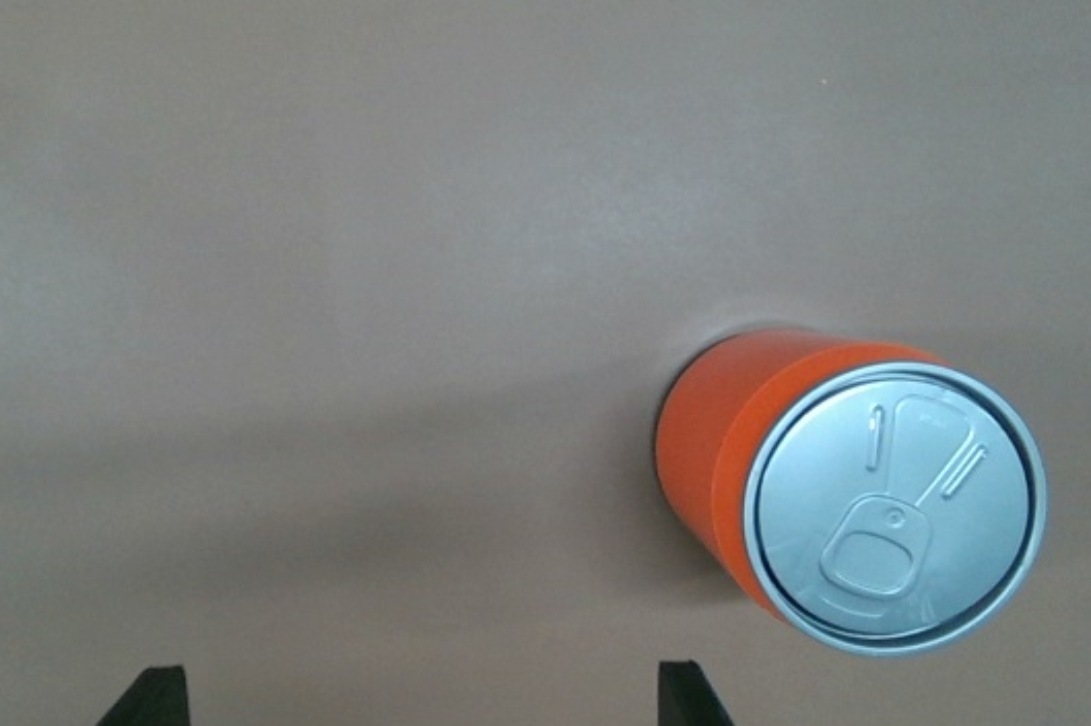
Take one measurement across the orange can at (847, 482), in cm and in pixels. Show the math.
Physical size ≈ 16.5 cm
Opposite edges: (773, 614), (921, 352)
Apparent size = √((921 − 773)² + (614 − 352)²) = 301 px
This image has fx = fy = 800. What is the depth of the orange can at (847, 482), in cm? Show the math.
Depth = focal length × physical size / apparent size = 800 × 16.5 / 301 = 43.9 cm
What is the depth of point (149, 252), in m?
0.631
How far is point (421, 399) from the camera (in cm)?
63.8
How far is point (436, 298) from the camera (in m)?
0.628
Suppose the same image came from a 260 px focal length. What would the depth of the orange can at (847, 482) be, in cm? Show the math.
Depth = focal length × physical size / apparent size = 260 × 16.5 / 301 = 14.3 cm
